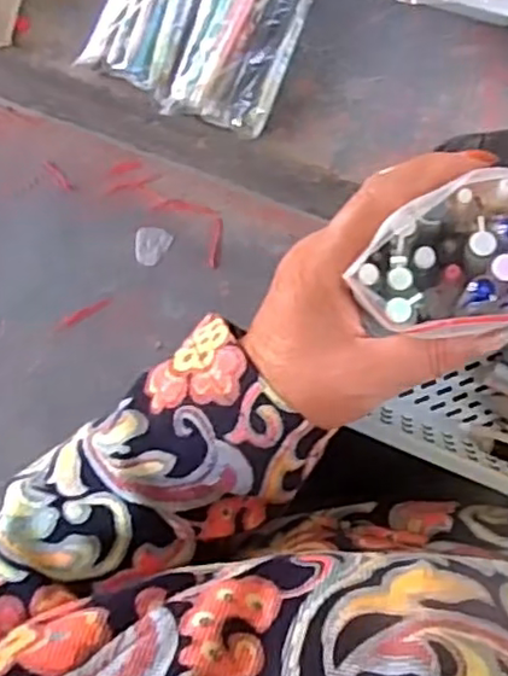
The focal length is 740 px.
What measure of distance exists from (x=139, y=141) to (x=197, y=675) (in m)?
0.754

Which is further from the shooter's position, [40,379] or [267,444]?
[40,379]

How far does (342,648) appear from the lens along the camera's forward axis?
8.28 inches

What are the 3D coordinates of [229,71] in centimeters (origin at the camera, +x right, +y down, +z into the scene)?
(-2.1, -24.0, 66.6)

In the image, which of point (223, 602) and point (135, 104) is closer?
point (223, 602)

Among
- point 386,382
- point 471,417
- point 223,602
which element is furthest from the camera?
point 471,417

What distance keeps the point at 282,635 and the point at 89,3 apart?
0.681 meters

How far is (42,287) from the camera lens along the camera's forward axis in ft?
2.935

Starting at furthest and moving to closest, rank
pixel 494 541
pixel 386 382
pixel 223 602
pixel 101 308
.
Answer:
pixel 101 308, pixel 494 541, pixel 386 382, pixel 223 602

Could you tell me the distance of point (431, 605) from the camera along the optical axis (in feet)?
0.735

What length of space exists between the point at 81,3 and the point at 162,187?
23.6cm

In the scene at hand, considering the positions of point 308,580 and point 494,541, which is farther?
point 494,541

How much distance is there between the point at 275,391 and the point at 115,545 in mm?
90

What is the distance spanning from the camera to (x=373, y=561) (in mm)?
246

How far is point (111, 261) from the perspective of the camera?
0.890 m

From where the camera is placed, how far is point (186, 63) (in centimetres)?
68.2

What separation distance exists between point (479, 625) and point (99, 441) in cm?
16.7

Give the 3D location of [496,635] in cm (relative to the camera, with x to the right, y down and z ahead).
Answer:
(7.2, 8.8, 21.8)

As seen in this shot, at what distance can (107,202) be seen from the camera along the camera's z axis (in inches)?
34.83

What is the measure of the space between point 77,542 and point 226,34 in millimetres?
514

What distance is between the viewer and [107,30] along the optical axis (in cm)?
69.9

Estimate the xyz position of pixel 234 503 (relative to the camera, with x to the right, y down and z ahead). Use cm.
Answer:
(-0.8, 7.0, 31.7)

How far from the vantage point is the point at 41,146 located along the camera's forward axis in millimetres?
922
